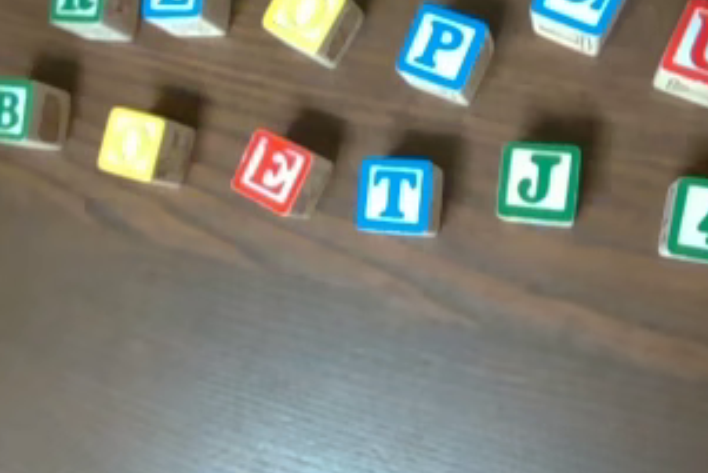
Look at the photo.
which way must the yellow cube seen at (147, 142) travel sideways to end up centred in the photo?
right
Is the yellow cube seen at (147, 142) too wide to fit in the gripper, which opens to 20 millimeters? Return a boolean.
True
